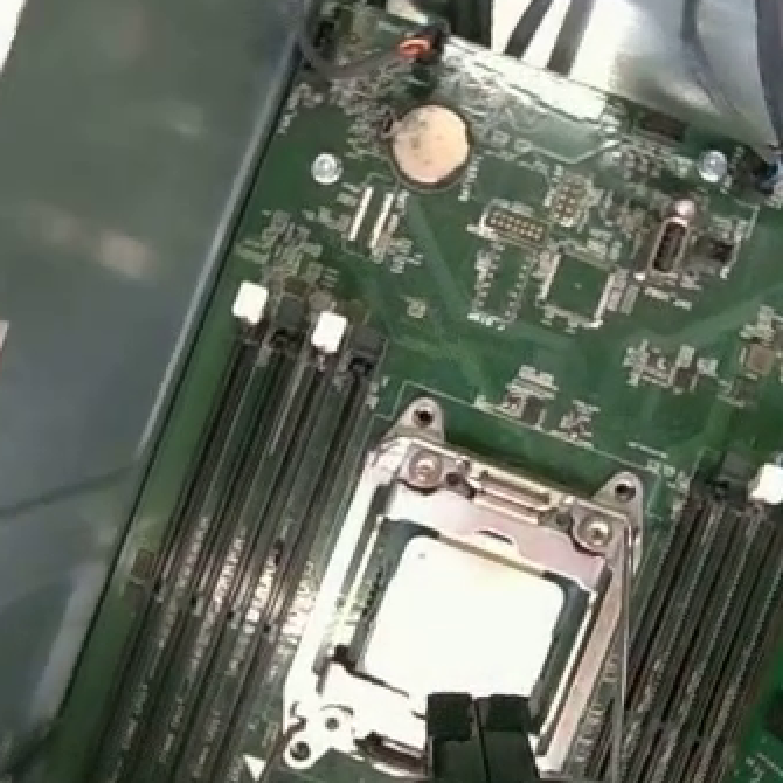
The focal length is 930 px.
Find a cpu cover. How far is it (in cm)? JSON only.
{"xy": [487, 506], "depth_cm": 23.6}
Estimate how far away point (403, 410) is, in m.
0.243
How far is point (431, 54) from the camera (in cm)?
22.7
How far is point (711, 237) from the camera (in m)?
0.239
